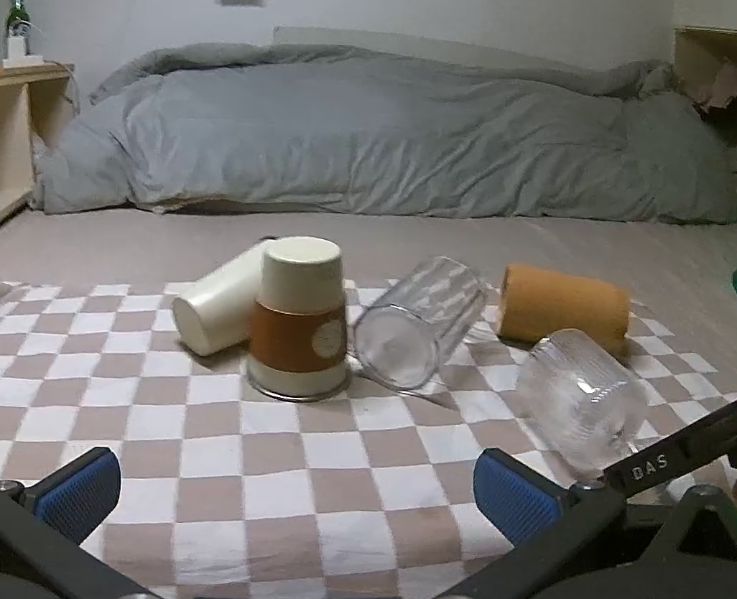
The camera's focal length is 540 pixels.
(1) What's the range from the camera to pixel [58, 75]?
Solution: 114.2 centimetres
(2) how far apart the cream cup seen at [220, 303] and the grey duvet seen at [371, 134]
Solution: 83.1 centimetres
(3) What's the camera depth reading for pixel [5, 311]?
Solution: 45.7 centimetres
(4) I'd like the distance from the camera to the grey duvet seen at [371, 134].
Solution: 114.9 centimetres
